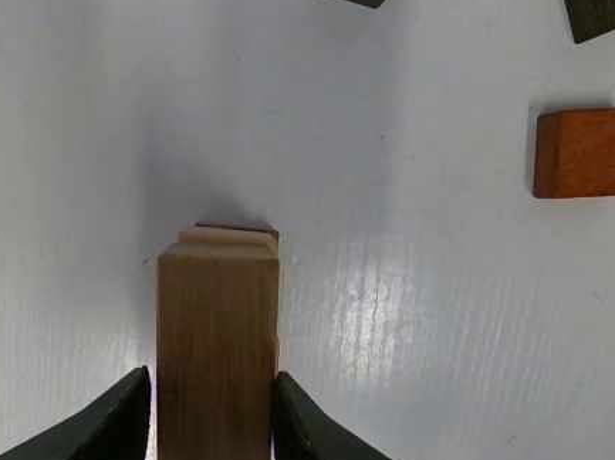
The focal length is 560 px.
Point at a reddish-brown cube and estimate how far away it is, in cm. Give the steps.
Location: (588, 148)
Opposite edges: (588, 110), (592, 196)
Size in pixels = sqrt((592 - 588)**2 + (196 - 110)**2) = 86 px
True size ~ 2.9 cm
Distance = focal length * true size / size in pixels = 560 * 2.9 / 86 = 18.9 cm
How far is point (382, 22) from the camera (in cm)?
19.0
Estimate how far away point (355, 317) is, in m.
0.213
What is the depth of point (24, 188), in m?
0.200
